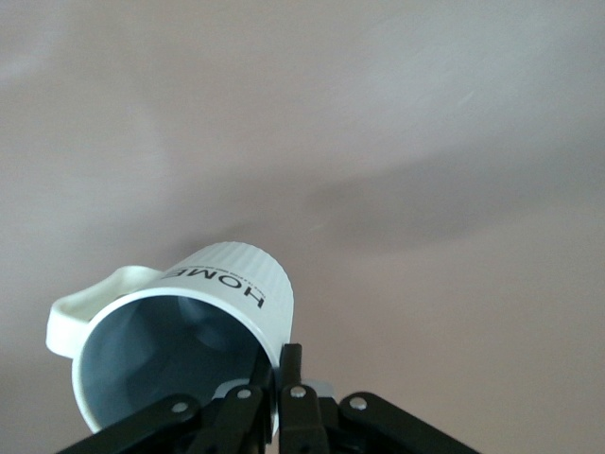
Q1. Is the cup @ (203, 294) farther from the camera than point (342, 273), or is it the other way around?
A1. point (342, 273)

Q2. Which lies at the greater depth: point (409, 312) or point (514, 81)?
A2. point (409, 312)

Q3. Give an estimate of the distance between the cup @ (203, 294) and point (337, 295). In inches, please.
A3. 10.8

Q4. Is point (337, 295) nearer the camera than point (216, 351), or is it the reverse?
A4. point (216, 351)

Q5. the depth at point (302, 363)? In inches, please.
A5. 16.3

Q6. Quick one: depth of point (543, 318)? In inches, please.
A6. 15.0

